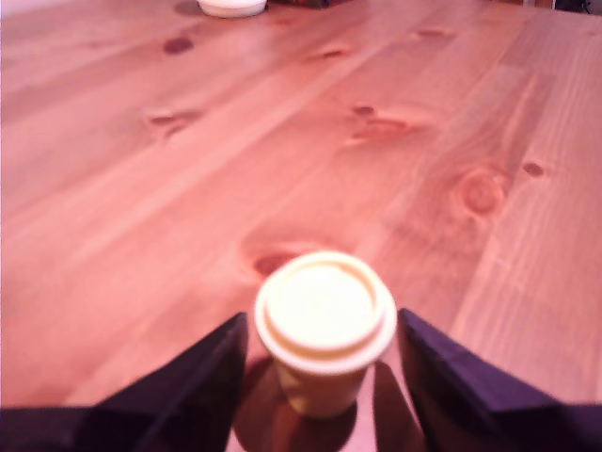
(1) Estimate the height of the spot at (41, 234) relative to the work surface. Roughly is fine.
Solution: Its height is 0 inches.
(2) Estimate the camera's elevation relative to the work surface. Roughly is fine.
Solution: The camera is at 5 inches.
